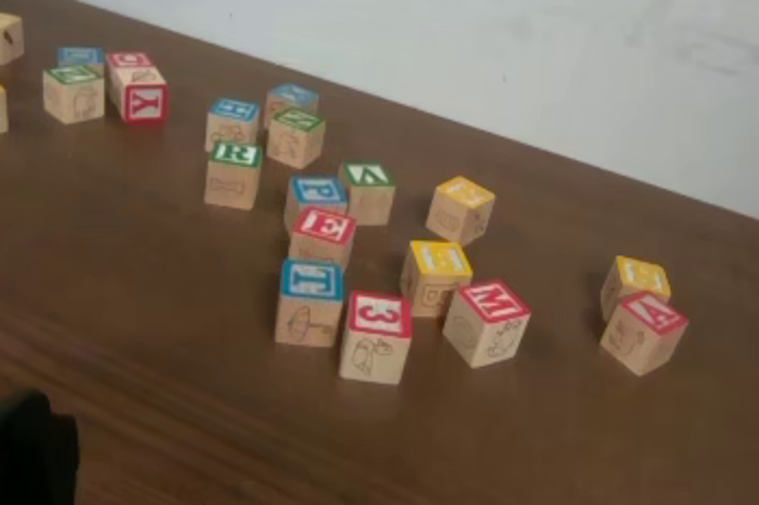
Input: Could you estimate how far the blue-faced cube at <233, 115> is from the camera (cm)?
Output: About 48.8 centimeters.
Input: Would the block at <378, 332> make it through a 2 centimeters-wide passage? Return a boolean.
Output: False
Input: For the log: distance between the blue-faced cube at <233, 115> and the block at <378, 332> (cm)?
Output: About 22.5 centimeters.
